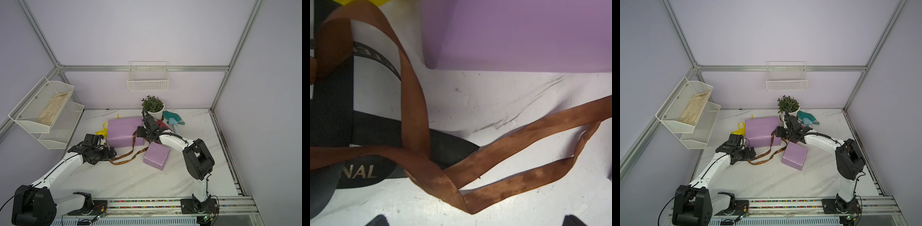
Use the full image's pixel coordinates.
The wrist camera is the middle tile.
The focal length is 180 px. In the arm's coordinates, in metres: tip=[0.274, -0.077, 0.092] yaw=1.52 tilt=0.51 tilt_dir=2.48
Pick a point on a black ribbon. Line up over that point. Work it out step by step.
Black ribbon: pixel (329, 101)
Spot straight below the gripper: (455, 180)
Offset right in the image ≈ -0.092 m
Offset up in the image ≈ 0.066 m
Image right, in the arm's axes = (cos(yaw), sin(yaw)) = (cos(1.52), sin(1.52)) = (0.051, 0.999)
Image up, in the arm's axes = (-sin(yaw), cos(yaw)) = (-0.999, 0.051)
Move = offset right × image right + offset up × image up = -0.092 × (0.051, 0.999) + 0.066 × (-0.999, 0.051) = (-0.071, -0.089) m
Goal = tip + move = (0.274, -0.077) + (-0.071, -0.089) = (0.203, -0.166) m
Length of the move = √((-0.071)² + (-0.089)²) = 0.114 m
Lined up already (within 0.02 m)? 0.114 ≥ 0.02, so no
